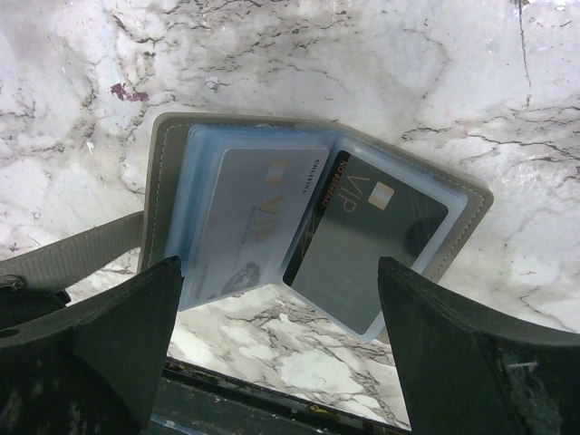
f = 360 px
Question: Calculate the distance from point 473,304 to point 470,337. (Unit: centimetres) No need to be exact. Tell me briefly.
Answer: Best guess: 2 centimetres.

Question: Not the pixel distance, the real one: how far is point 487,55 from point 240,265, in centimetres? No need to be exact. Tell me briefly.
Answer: Somewhere around 14 centimetres.

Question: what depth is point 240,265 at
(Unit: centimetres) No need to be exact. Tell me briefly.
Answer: Roughly 17 centimetres.

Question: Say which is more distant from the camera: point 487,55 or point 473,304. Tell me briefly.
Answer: Point 487,55.

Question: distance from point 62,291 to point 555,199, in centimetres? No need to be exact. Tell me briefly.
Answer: Straight line: 20 centimetres.

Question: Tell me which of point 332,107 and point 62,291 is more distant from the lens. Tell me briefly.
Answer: It would be point 332,107.

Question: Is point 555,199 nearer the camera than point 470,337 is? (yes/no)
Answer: no

